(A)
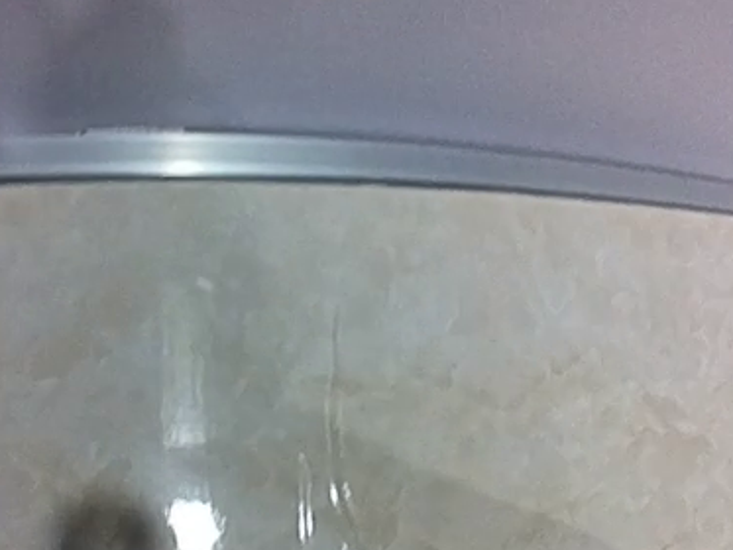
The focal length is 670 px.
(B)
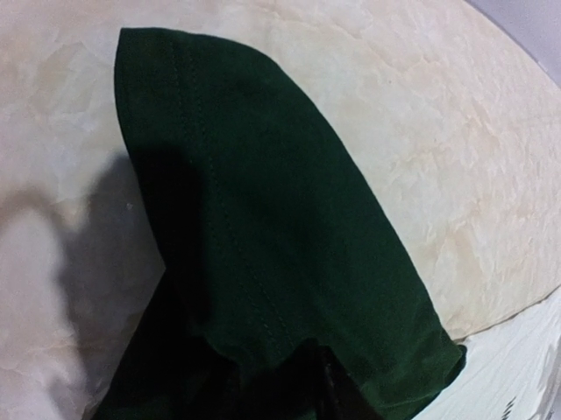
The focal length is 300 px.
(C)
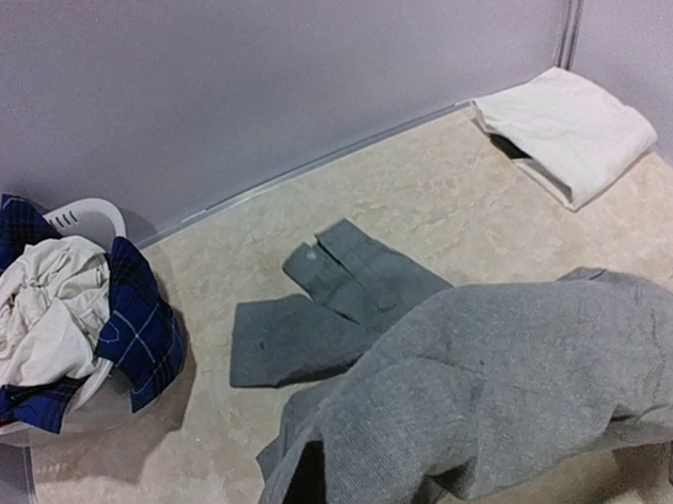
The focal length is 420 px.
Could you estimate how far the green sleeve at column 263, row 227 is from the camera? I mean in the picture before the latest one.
10.4 centimeters
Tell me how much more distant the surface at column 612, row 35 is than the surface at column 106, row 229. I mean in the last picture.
13.3 centimeters
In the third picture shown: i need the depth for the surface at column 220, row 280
55.4 centimeters
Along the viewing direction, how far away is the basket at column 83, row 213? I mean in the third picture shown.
47.0 centimeters
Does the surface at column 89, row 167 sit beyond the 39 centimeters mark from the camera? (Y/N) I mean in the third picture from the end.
N
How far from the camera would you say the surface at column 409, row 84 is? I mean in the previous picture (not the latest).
14.6 centimeters
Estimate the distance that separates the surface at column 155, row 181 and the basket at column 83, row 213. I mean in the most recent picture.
13.1 centimeters
